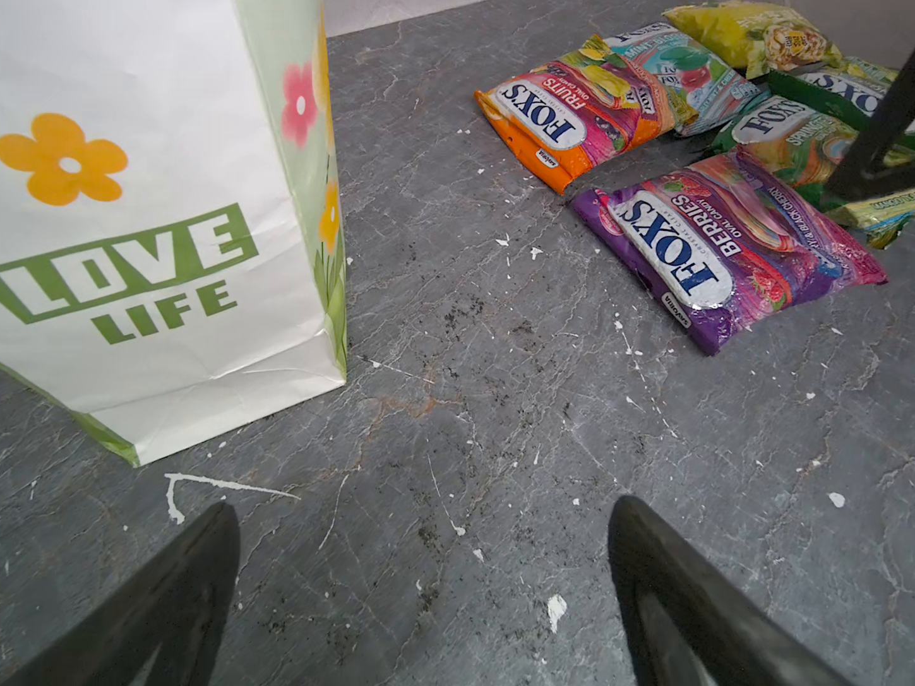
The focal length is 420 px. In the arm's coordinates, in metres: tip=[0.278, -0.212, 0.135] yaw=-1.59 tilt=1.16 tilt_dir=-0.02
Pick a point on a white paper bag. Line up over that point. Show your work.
White paper bag: pixel (82, 192)
Going straight down, the gripper lands at: (418, 599)
Error right in the picture ~ -0.092 m
Error up in the picture ~ 0.071 m
Picture right, in the arm's axes = (cos(yaw), sin(yaw)) = (cos(-1.59), sin(-1.59)) = (-0.019, -1.000)
Picture up, in the arm's axes = (-sin(yaw), cos(yaw)) = (1.000, -0.019)
Move = error right * picture right + error up * picture up = -0.092 * (-0.019, -1.000) + 0.071 * (1.000, -0.019) = (0.073, 0.091) m
Goal = tip + move = (0.278, -0.212) + (0.073, 0.091) = (0.351, -0.121) m
Length of the move = sqrt(0.073**2 + 0.091**2) = 0.117 m
Lined up before moving (within 0.02 m)? 0.117 >= 0.02, so no
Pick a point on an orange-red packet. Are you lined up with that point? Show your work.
Orange-red packet: pixel (560, 119)
Going straight down, the gripper lands at: (418, 599)
Error right in the picture ~ 0.116 m
Error up in the picture ~ 0.304 m
Picture right, in the arm's axes = (cos(yaw), sin(yaw)) = (cos(-1.59), sin(-1.59)) = (-0.019, -1.000)
Picture up, in the arm's axes = (-sin(yaw), cos(yaw)) = (1.000, -0.019)
Move = error right * picture right + error up * picture up = 0.116 * (-0.019, -1.000) + 0.304 * (1.000, -0.019) = (0.302, -0.122) m
Goal = tip + move = (0.278, -0.212) + (0.302, -0.122) = (0.580, -0.334) m
Length of the move = sqrt(0.302**2 + (-0.122)**2) = 0.326 m
Lined up (within 0.02 m)? 0.326 >= 0.02, so no
